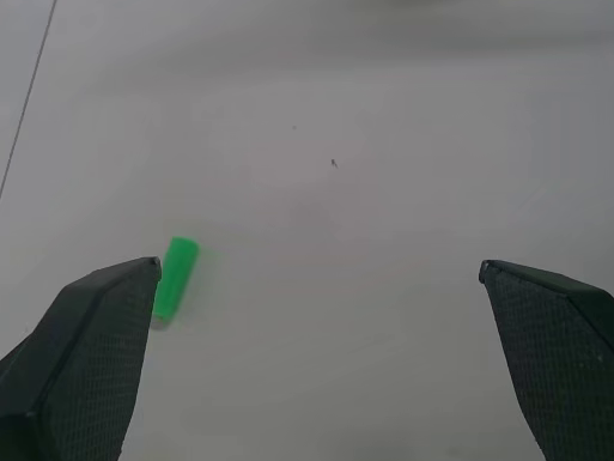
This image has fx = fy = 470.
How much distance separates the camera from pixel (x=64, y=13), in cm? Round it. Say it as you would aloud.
twenty-seven centimetres
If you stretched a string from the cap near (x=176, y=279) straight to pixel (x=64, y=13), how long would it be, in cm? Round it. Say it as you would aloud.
twenty centimetres
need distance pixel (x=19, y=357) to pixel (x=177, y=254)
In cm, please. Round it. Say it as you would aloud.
thirteen centimetres
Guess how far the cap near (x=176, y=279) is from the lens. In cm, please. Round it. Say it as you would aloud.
nineteen centimetres
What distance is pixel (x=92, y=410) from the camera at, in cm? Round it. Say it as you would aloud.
six centimetres
